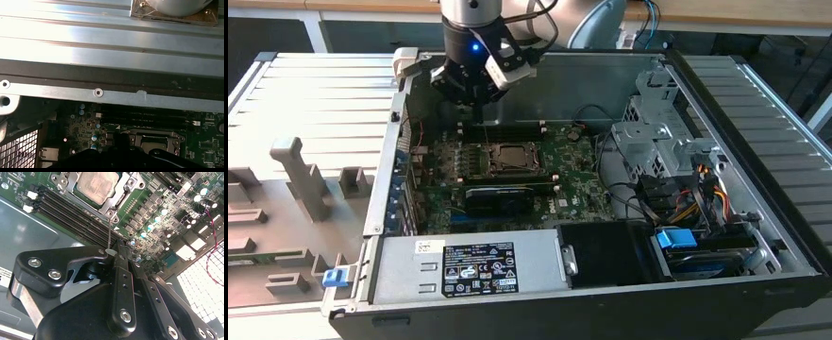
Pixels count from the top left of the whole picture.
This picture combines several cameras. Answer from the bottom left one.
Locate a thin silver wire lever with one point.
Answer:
[109, 231]

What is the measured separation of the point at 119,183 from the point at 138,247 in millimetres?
98

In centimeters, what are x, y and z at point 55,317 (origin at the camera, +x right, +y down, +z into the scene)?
(-2.2, 2.5, 5.5)

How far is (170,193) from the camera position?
0.18 meters

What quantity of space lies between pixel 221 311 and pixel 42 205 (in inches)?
9.56

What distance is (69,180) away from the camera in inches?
6.59

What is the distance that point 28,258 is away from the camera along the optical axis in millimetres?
71

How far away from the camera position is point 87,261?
3.82 inches

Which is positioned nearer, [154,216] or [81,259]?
[81,259]

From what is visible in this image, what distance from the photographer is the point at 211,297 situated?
0.486 feet

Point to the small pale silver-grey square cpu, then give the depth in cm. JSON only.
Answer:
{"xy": [96, 184], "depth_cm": 16.7}

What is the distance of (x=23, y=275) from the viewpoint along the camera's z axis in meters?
0.07

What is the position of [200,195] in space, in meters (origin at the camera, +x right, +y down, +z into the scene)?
(0.110, -0.074, 0.169)

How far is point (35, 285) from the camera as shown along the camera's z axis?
6.6 centimetres

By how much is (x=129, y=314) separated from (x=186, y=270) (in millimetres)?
163

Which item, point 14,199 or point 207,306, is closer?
point 207,306

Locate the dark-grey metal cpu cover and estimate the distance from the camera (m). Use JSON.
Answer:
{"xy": [120, 191], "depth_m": 0.172}

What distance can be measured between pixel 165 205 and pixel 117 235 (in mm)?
77

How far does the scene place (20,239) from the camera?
0.712ft
